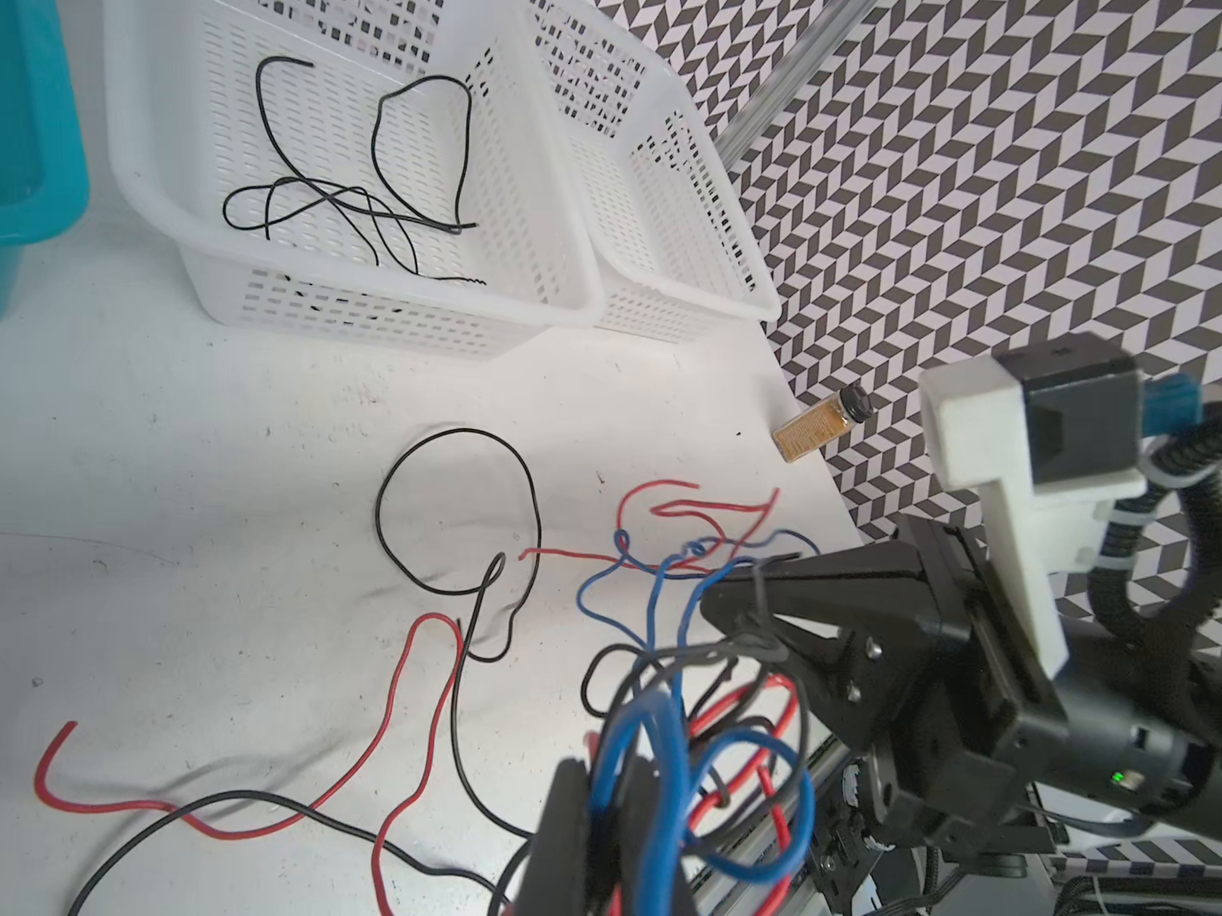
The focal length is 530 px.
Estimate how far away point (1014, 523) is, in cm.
15.4
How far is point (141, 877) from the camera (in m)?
0.222
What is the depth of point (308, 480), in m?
0.328
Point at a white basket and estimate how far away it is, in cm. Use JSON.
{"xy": [384, 21], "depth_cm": 48.0}
